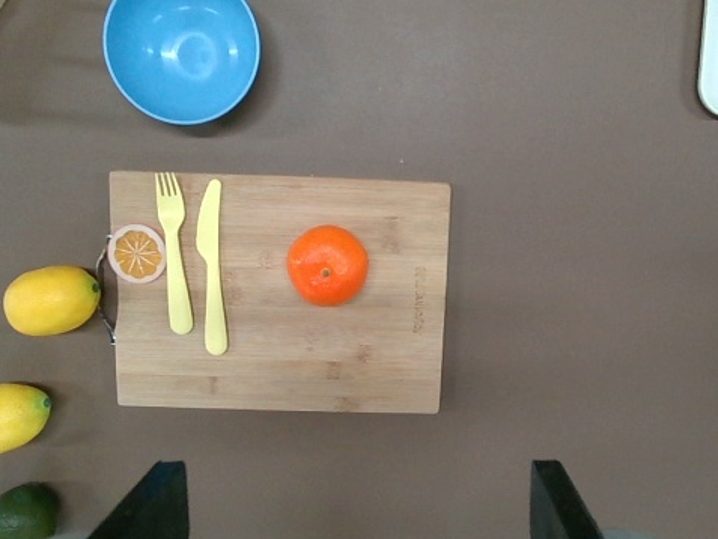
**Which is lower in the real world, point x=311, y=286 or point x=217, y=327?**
point x=217, y=327

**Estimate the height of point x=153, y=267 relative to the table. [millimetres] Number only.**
18

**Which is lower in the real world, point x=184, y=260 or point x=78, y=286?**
point x=184, y=260

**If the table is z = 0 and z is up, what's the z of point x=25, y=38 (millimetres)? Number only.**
0

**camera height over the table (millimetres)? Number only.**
586

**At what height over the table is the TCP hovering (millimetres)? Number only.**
432

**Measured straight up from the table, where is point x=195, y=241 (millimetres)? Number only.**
16

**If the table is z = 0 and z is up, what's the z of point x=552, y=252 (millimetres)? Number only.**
0

